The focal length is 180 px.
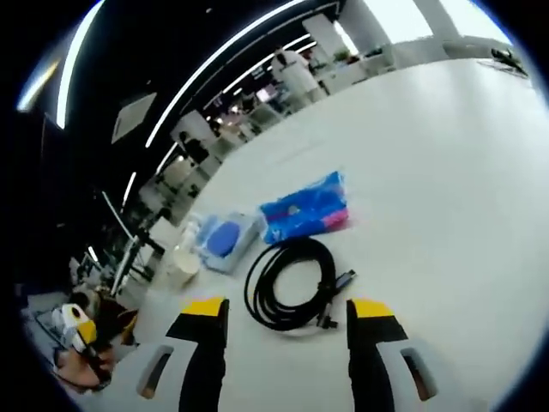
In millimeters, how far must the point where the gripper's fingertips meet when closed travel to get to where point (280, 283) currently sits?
86

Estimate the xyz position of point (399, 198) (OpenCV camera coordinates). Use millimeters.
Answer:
(135, -19, 181)

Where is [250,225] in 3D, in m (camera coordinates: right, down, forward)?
(-0.059, 0.019, 0.315)

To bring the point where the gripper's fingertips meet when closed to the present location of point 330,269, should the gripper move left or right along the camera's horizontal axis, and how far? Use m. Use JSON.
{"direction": "right", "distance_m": 0.032}

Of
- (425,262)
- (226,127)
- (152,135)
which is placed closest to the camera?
(425,262)

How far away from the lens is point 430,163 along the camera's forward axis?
17.7cm

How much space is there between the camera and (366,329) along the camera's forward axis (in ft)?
0.221

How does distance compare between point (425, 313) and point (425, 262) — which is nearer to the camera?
point (425, 313)

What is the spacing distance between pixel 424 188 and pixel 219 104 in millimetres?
3778

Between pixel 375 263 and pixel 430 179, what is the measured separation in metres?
0.127

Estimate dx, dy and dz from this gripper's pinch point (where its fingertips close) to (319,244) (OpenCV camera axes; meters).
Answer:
(0.026, -0.024, 0.060)

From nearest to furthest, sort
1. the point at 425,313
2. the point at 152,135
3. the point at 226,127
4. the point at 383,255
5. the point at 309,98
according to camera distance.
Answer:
the point at 425,313 < the point at 383,255 < the point at 309,98 < the point at 226,127 < the point at 152,135

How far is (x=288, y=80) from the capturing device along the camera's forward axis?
6.684ft

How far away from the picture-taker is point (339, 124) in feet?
1.422

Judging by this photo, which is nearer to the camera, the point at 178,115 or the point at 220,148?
the point at 220,148

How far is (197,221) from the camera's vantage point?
1.600 ft

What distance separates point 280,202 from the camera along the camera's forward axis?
0.887 feet

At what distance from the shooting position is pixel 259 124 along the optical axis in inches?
103.97

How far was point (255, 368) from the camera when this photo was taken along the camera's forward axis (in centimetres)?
14.1

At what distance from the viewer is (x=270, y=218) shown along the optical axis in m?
0.273

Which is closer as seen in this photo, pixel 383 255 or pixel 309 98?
pixel 383 255

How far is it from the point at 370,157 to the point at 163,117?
200.79 inches

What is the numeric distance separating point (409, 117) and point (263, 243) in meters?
0.380

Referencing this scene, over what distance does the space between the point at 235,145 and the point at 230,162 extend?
6.386 ft

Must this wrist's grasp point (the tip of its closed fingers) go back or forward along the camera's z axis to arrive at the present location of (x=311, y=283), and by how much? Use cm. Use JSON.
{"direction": "forward", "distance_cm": 5.5}

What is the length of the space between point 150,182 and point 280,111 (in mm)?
4385

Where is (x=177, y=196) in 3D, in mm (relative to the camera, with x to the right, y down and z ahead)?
(-3198, -553, 4750)
